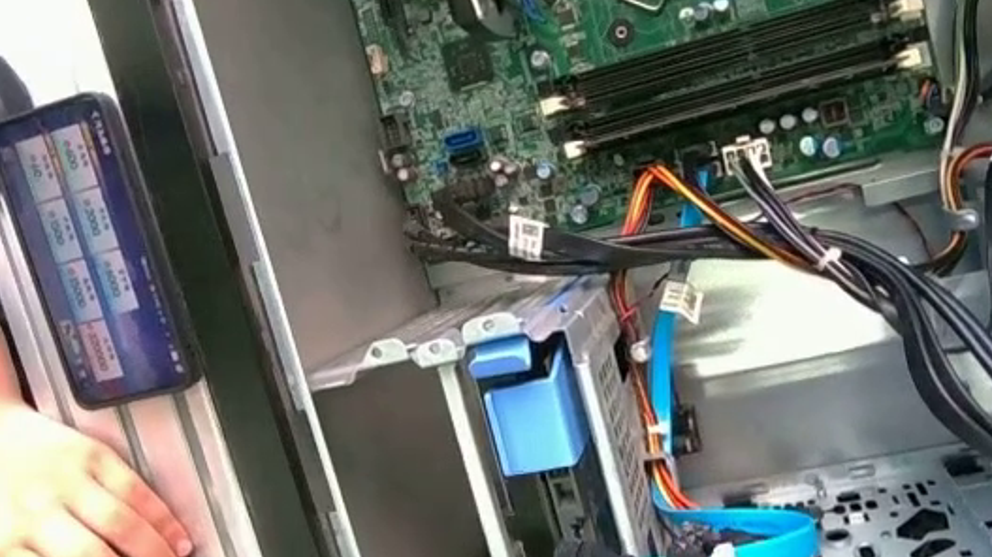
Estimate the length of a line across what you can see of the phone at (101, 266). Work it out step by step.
Real size ≈ 16.4 cm
Opposite edges: (46, 106), (146, 396)
Size in pixels = √((146 − 46)² + (396 − 106)²) = 307 px
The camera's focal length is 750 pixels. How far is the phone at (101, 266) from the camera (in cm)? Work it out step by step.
Distance from the camera = focal length × real size / size in pixels = 750 × 16.4 / 307 = 40.1 cm
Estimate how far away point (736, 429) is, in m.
0.364
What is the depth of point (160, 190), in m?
0.205
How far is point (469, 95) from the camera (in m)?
0.345
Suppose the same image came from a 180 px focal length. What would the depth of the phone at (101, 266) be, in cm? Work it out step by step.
Distance from the camera = focal length × real size / size in pixels = 180 × 16.4 / 307 = 9.6 cm
